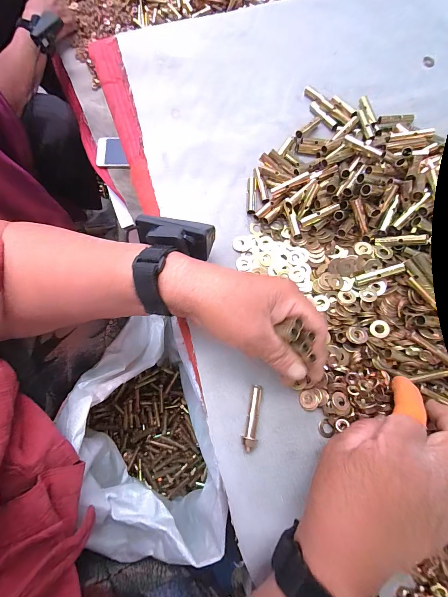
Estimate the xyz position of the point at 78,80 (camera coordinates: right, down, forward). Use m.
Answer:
(-0.318, -0.477, 0.630)

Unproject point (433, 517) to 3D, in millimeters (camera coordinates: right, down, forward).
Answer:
(138, 144, 189)

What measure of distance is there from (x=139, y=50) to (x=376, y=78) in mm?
315

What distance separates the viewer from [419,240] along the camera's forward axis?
0.267 meters

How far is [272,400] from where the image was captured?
0.272 metres

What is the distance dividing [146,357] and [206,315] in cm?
26.7

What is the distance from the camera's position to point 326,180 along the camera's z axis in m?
0.317

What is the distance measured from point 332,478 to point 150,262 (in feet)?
0.681

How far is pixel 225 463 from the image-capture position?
25.7cm

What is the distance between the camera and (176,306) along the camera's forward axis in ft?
0.745

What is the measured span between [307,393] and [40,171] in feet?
2.153

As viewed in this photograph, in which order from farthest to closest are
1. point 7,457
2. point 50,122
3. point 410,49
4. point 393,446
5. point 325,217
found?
point 50,122, point 410,49, point 325,217, point 7,457, point 393,446

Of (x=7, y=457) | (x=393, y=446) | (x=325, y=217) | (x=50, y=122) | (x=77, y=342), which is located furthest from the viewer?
(x=50, y=122)

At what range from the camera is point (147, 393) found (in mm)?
585

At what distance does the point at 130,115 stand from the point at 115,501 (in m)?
0.454

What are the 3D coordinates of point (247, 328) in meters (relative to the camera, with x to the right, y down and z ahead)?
(0.017, 0.022, 0.207)

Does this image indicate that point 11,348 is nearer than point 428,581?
No

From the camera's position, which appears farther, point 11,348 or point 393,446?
point 11,348

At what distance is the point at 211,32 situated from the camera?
390 millimetres

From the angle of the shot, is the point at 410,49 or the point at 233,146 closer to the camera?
the point at 233,146

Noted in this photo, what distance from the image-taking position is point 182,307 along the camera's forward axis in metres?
0.223

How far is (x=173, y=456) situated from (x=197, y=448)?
0.148ft

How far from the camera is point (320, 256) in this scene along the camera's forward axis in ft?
0.986
